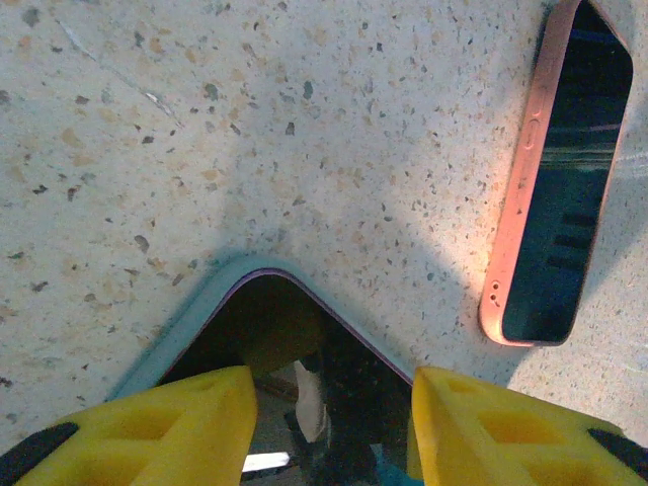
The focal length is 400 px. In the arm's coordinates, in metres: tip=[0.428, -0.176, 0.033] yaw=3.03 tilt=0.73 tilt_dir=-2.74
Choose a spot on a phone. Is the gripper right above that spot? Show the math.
Phone: pixel (563, 164)
Where the gripper would land: (296, 365)
Error right in the image ≈ 0.134 m
Error up in the image ≈ 0.056 m
Image right, in the arm's axes = (cos(yaw), sin(yaw)) = (cos(3.03), sin(3.03)) = (-0.994, 0.111)
Image up, in the arm's axes = (-sin(yaw), cos(yaw)) = (-0.111, -0.994)
Move = error right × image right + error up × image up = 0.134 × (-0.994, 0.111) + 0.056 × (-0.111, -0.994) = (-0.139, -0.041) m
Target = tip + move = (0.428, -0.176) + (-0.139, -0.041) = (0.289, -0.217) m
Distance to move = √((-0.139)² + (-0.041)²) = 0.145 m
Lined up (within 0.02 m)? 0.145 ≥ 0.02, so no
